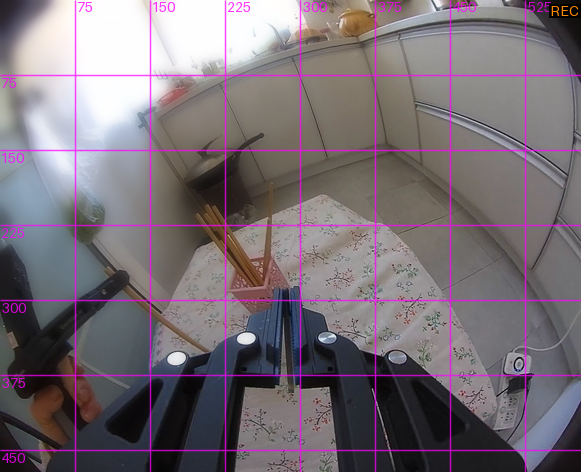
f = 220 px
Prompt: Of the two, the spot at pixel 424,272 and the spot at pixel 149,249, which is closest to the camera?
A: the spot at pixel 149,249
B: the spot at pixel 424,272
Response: B

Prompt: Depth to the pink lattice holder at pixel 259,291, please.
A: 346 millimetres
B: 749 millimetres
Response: A

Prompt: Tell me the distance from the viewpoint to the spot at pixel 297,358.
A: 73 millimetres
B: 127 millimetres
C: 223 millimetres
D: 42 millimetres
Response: A

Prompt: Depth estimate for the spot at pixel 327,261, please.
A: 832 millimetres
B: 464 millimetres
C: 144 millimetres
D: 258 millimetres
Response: B

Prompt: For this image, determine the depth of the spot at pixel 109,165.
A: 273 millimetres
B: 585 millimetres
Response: B

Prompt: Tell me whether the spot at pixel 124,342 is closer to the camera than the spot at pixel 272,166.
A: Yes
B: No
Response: A

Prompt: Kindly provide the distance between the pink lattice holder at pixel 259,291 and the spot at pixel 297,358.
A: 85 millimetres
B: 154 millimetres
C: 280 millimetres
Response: C

